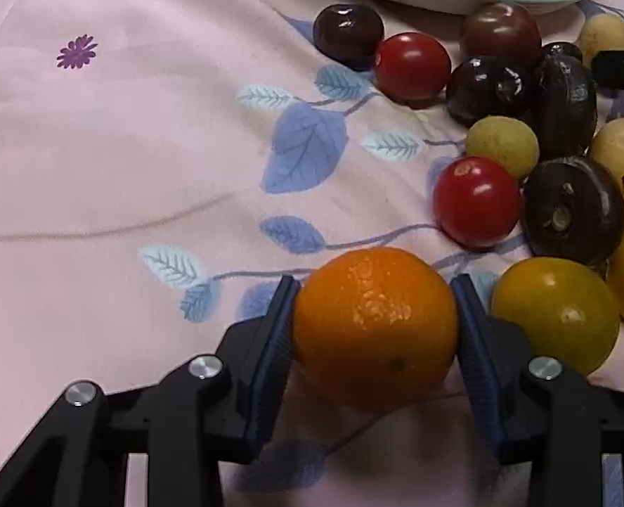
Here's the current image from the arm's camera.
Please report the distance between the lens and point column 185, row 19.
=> About 19.7 centimetres.
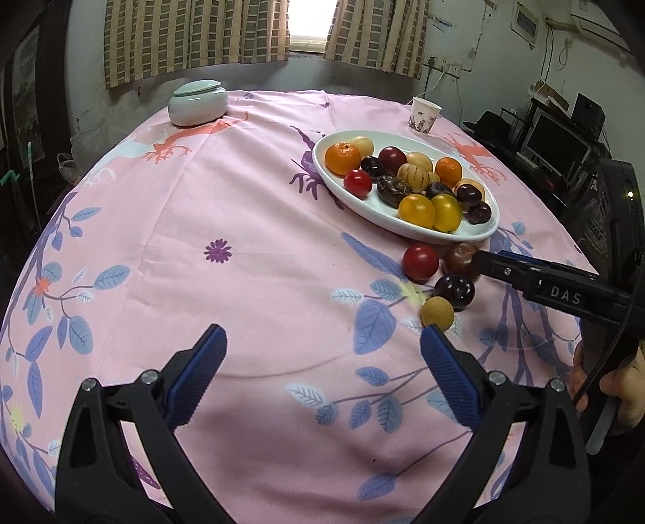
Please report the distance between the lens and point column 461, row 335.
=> About 17.2 centimetres.
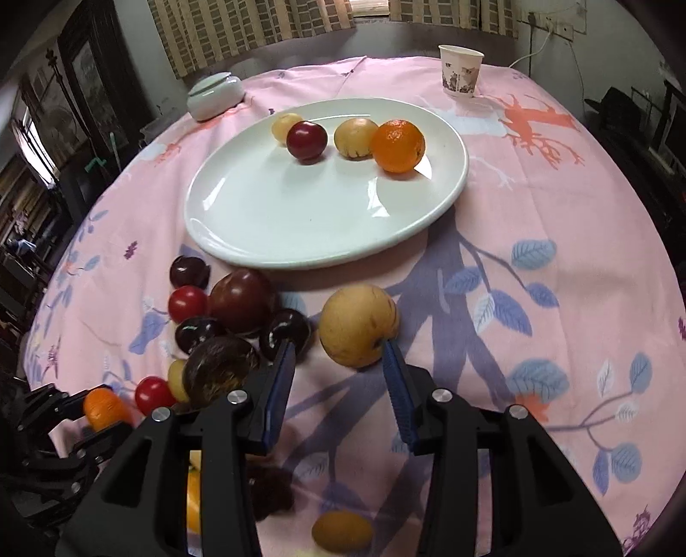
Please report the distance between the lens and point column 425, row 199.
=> About 18.1 centimetres.
